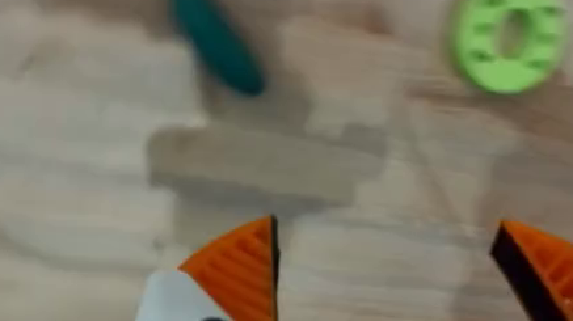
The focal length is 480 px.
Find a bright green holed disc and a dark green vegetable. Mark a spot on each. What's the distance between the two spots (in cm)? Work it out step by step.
Bright green holed disc: at (509, 34), depth: about 38.8 cm
Dark green vegetable: at (214, 37), depth: about 32.2 cm
Offset across the image: about 23.3 cm
Depth offset = 38.8 - 32.2 = 6.6 cm
Distance = sqrt(offset across the image^2 + depth offset^2) = sqrt(23.3^2 + 6.6^2) = 24.2 cm
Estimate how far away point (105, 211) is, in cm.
37.1
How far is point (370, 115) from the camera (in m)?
0.390
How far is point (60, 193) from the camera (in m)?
0.360
